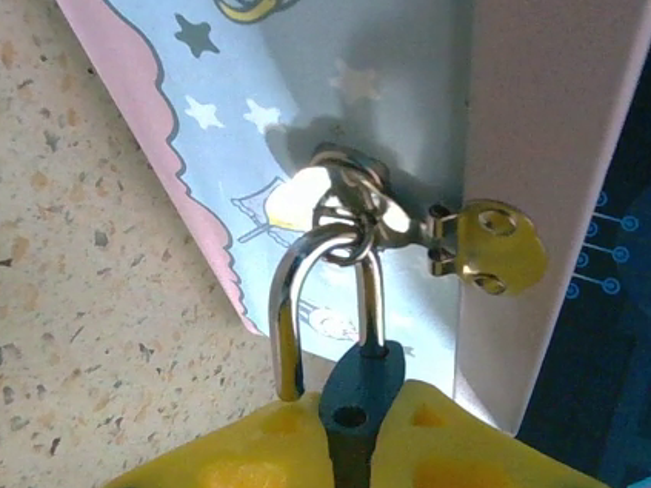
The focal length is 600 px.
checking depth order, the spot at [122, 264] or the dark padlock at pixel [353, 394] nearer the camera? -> the dark padlock at pixel [353, 394]
